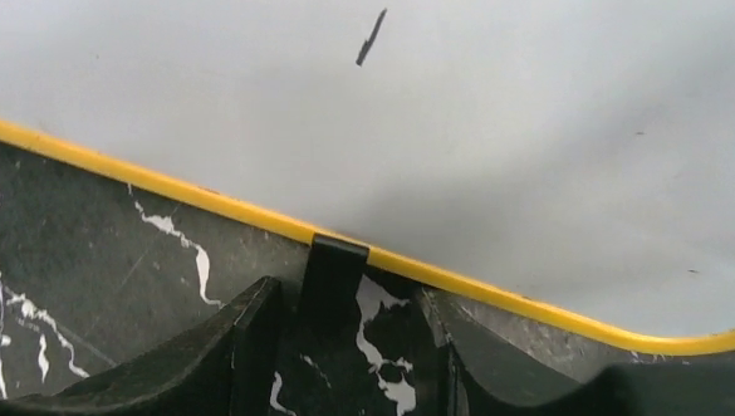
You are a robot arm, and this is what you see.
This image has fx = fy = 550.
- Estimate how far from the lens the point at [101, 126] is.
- 5 inches
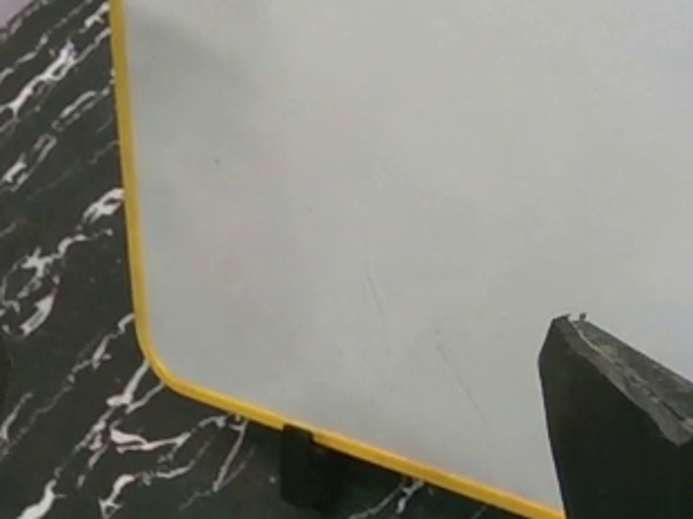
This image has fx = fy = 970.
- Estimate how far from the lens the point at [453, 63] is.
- 12 inches
